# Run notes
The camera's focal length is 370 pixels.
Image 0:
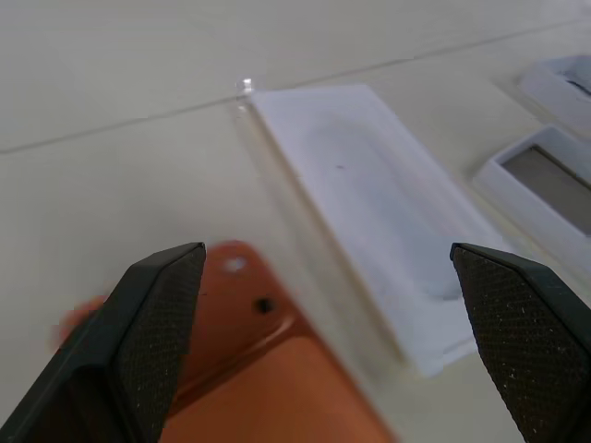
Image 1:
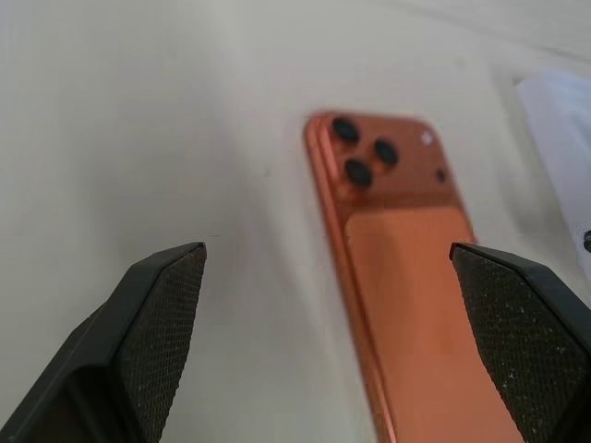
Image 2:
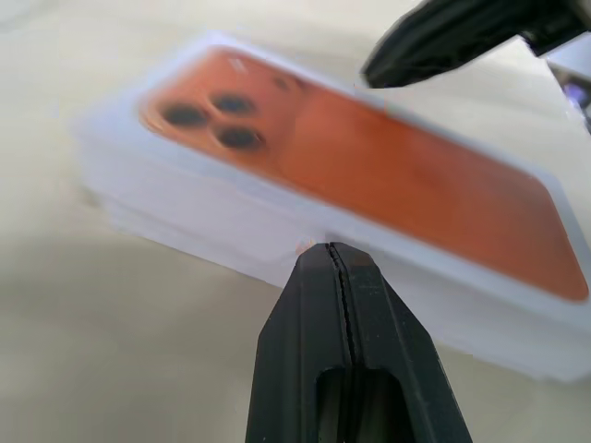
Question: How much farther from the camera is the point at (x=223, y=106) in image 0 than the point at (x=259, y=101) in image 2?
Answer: 9.6 cm.

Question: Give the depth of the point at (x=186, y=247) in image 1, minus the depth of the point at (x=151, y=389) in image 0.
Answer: 2.5 cm.

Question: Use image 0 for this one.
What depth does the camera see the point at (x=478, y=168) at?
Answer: Approximately 23.6 cm.

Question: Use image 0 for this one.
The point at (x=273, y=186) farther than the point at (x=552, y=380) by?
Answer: Approximately 13.1 cm.

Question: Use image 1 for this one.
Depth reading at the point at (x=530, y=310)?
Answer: Approximately 6.8 cm.

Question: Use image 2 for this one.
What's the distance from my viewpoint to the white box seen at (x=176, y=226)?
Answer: Approximately 11.1 cm.

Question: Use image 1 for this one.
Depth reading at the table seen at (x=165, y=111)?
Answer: Approximately 13.1 cm.

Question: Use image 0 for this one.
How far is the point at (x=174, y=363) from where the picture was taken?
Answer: Approximately 8.1 cm.

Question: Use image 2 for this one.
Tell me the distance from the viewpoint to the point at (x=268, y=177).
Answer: Approximately 10.1 cm.

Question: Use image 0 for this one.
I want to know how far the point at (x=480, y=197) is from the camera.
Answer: Approximately 23.2 cm.

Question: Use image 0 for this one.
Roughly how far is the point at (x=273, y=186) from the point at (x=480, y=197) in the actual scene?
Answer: Approximately 13.6 cm.

